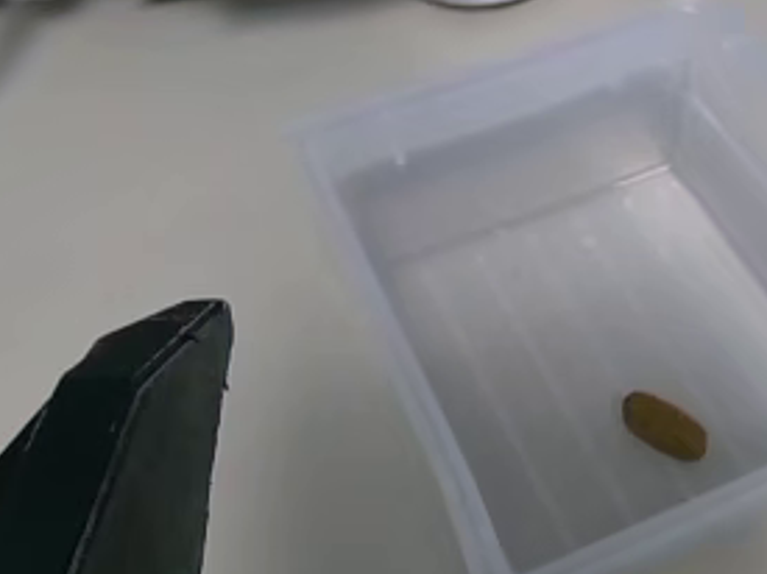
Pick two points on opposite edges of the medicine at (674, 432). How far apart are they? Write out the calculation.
Physical size ≈ 1.8 cm
Endpoints: (624, 407), (706, 448)
Size in the image = √((706 - 624)² + (448 - 407)²) = 92 px
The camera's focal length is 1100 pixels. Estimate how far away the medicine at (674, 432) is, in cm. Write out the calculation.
Depth = focal length · physical size / size in the image = 1100 · 1.8 / 92 = 21.5 cm
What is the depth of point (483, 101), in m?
0.255
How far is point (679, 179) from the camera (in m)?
0.270
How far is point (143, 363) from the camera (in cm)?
10.5
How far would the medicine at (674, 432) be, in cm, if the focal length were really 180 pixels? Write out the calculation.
Depth = focal length · physical size / size in the image = 180 · 1.8 / 92 = 3.5 cm
